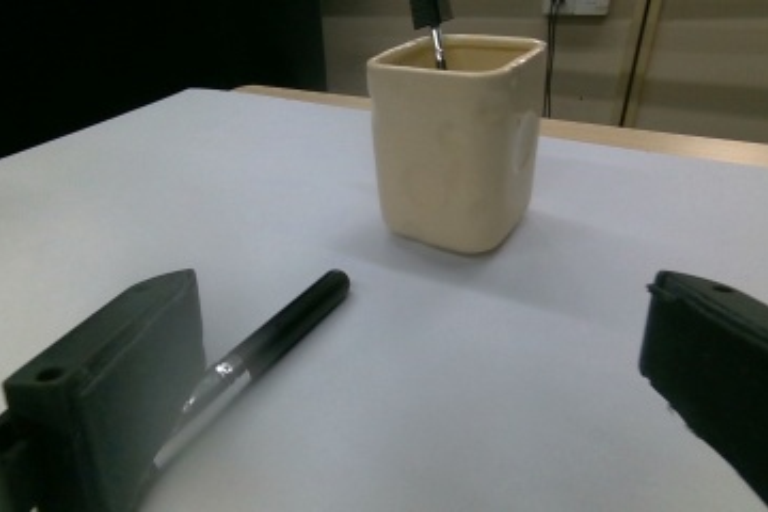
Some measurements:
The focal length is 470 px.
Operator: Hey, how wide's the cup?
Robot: 9.4 centimetres
